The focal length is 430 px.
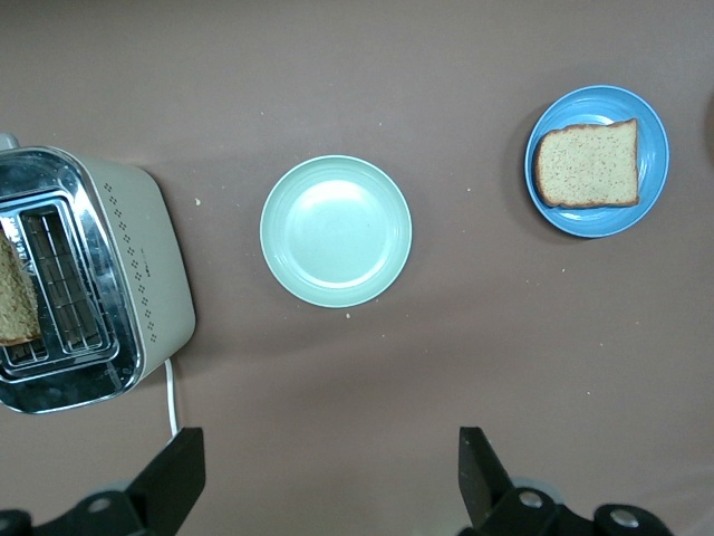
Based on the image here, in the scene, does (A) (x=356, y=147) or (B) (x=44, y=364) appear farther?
(A) (x=356, y=147)

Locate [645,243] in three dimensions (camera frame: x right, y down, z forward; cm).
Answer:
(40.7, -4.1, 61.2)

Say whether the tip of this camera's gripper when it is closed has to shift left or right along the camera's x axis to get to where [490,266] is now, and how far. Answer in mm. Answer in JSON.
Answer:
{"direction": "right", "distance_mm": 192}

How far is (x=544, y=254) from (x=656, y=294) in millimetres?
181

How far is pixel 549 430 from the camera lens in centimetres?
64.4

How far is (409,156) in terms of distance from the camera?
580mm

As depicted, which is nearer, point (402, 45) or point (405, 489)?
point (402, 45)

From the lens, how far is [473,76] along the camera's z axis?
570 millimetres

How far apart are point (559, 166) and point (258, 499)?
0.634 metres

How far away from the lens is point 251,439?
622 mm

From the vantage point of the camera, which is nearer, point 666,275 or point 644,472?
point 666,275

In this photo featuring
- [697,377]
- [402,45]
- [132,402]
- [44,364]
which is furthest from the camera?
[697,377]

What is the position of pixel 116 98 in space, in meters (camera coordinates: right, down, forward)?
(-0.314, -0.223, 0.550)

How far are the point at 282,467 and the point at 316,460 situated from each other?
0.050m

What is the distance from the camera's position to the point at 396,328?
61.1 centimetres

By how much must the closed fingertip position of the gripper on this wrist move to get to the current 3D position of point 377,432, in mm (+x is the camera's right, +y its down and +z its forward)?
(35, 171, 466)

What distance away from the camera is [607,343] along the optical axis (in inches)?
24.81

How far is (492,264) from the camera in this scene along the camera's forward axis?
1.987ft

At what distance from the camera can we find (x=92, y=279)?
0.400 m

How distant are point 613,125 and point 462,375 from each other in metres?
0.395

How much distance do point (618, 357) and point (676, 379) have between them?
0.100 m

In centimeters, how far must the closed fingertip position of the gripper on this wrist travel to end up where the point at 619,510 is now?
9.7

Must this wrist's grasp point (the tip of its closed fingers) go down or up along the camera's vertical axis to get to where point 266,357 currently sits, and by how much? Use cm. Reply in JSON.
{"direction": "down", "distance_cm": 5.7}

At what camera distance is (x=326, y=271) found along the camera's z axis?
1.933 ft

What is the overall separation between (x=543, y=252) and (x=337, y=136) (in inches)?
12.92

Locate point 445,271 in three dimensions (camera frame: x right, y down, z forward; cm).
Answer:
(11.9, -0.1, 60.4)

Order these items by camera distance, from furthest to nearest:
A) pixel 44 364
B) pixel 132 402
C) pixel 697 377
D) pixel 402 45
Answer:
pixel 697 377 > pixel 132 402 > pixel 402 45 > pixel 44 364
